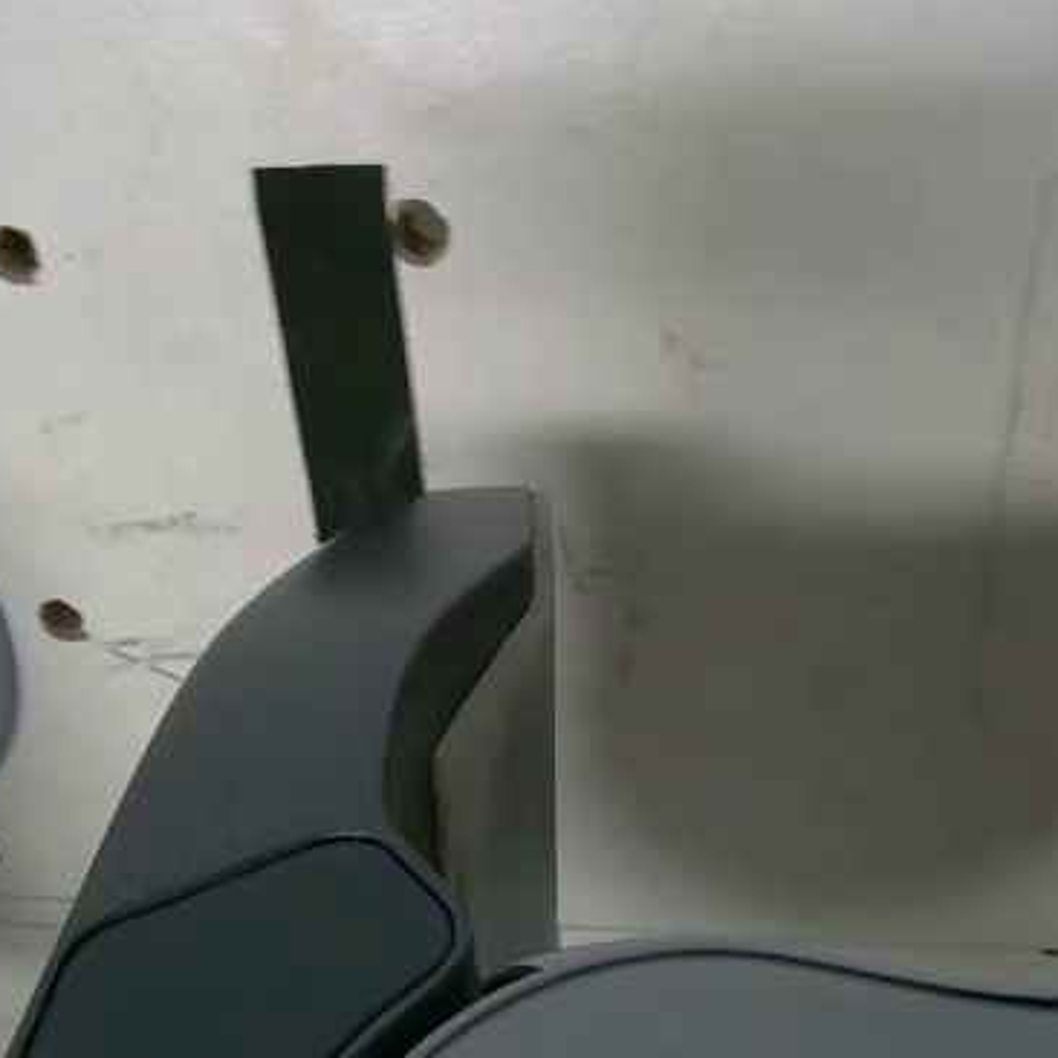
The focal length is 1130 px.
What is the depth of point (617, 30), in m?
0.15
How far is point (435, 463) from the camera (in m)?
0.19
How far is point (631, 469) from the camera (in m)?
0.18
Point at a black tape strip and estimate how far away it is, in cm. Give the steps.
Location: (339, 351)
Edge pixels: (285, 356), (403, 341)
Apparent size = √((403 - 285)² + (356 - 341)²) = 119 px
Actual size ≈ 1.9 cm
Distance from the camera = focal length × actual size / apparent size = 1130 × 1.9 / 119 = 18.0 cm
